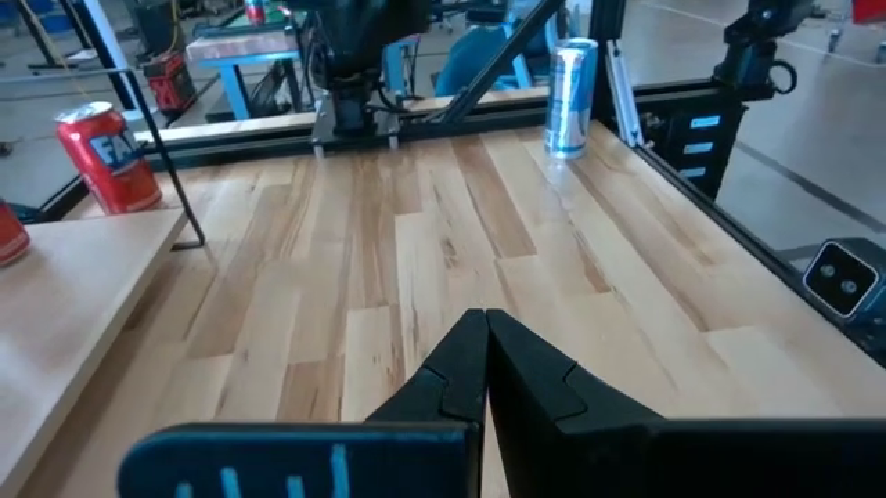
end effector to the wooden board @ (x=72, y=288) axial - 225 millimeters.
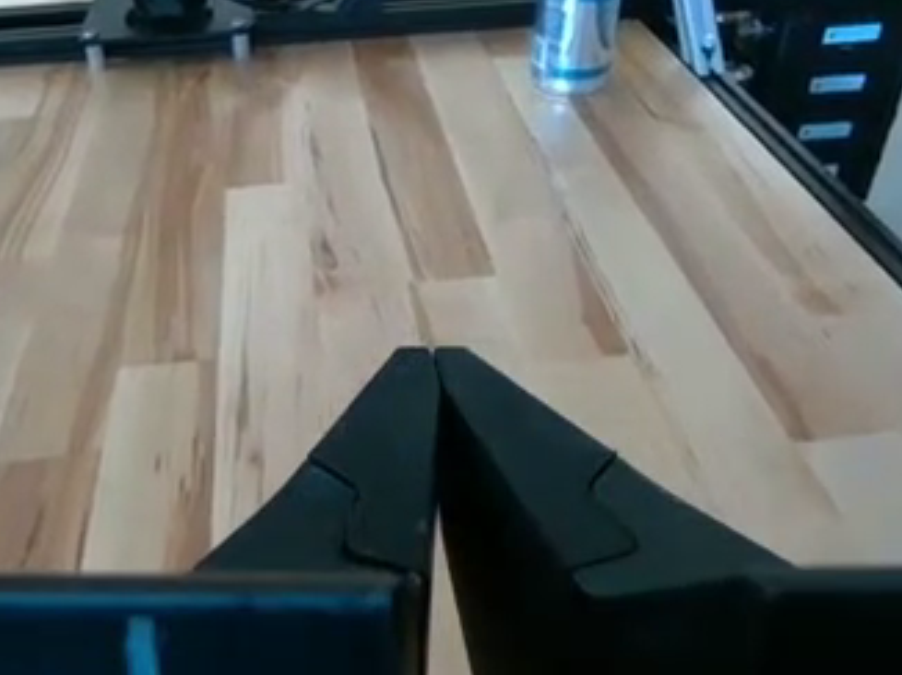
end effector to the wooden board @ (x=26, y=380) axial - 243 millimeters.
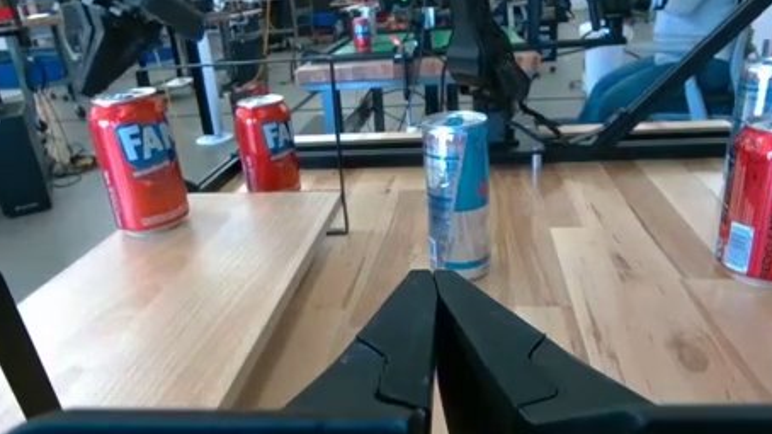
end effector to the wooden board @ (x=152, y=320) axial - 218 millimeters.
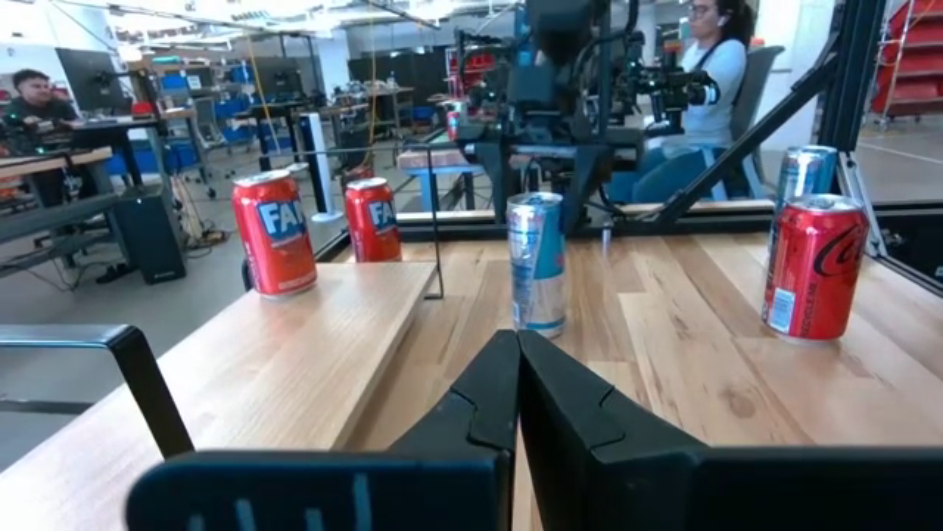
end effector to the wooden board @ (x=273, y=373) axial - 218 millimeters.
